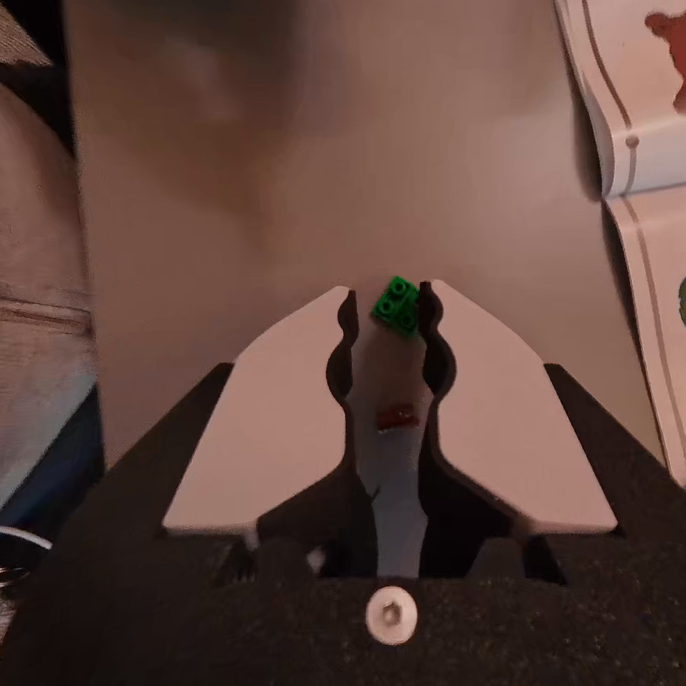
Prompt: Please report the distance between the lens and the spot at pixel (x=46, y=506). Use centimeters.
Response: 25.6

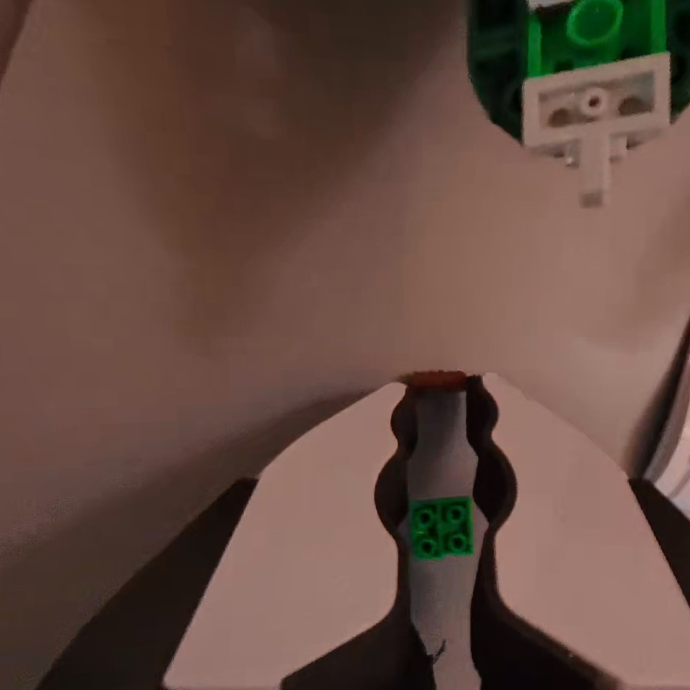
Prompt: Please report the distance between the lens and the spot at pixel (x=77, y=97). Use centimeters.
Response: 15.3

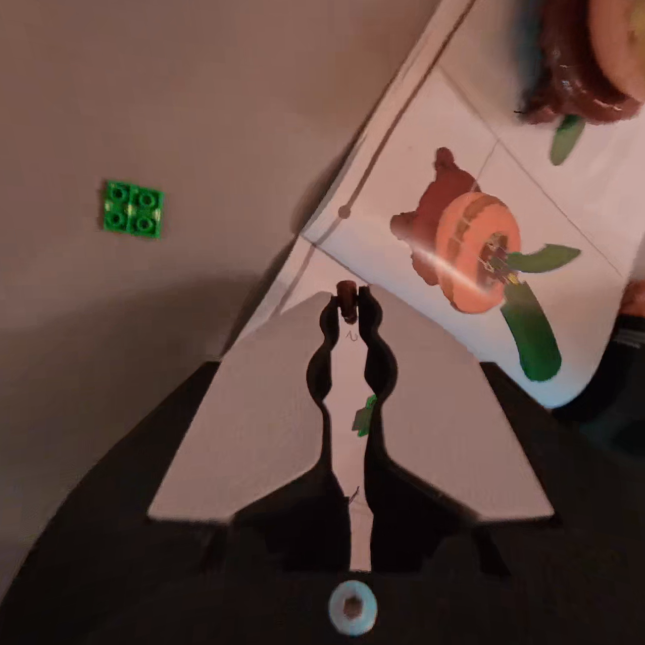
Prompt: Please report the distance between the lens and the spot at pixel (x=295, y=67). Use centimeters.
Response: 15.4

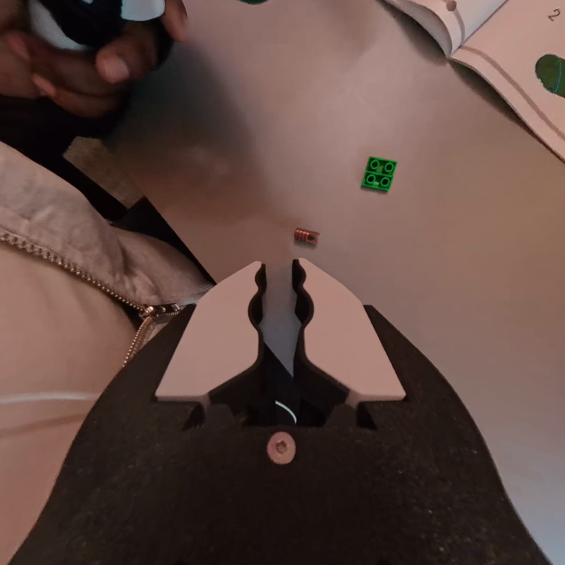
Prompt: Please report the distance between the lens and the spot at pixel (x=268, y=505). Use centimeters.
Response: 4.2

